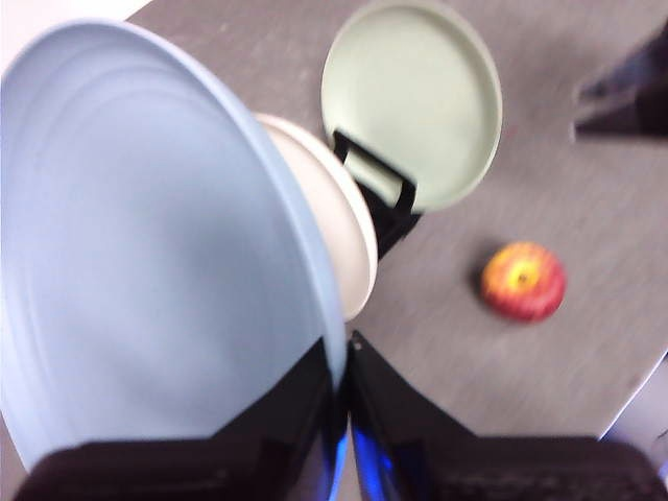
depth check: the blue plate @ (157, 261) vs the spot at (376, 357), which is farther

The blue plate @ (157, 261).

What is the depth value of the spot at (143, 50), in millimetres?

153 millimetres.

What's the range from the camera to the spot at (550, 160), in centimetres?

53.2 centimetres.

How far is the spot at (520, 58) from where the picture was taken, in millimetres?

593 millimetres.

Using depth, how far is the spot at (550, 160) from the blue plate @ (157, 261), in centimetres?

47.2 centimetres.

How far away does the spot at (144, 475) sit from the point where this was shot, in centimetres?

5.2 centimetres.

